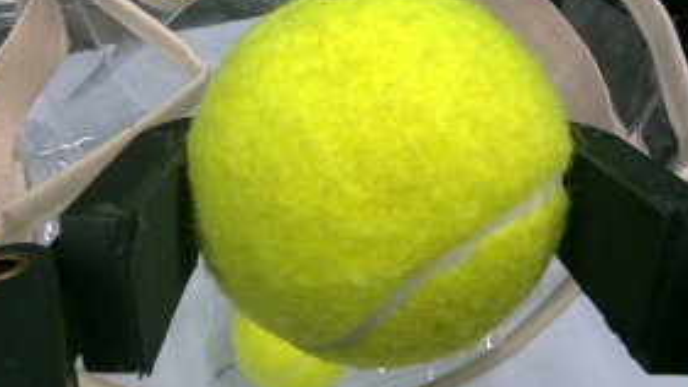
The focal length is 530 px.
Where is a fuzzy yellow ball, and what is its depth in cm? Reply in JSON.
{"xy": [378, 180], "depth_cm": 7.0}
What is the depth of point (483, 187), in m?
0.072
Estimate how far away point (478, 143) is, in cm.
7.2
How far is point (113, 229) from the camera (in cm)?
6.6
